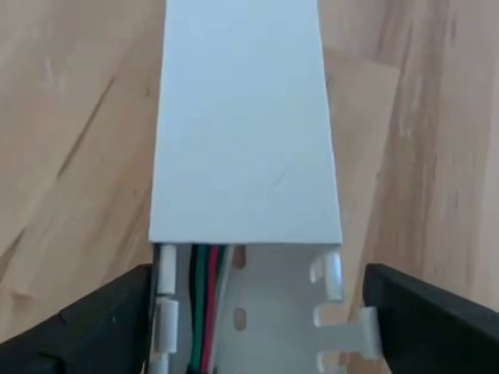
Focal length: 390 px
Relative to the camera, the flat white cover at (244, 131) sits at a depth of 10.5cm.
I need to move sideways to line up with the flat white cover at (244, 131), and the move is 0.7cm left.
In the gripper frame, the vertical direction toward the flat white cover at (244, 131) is up.
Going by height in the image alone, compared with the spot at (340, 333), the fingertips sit higher.
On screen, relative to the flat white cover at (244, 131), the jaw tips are lower.
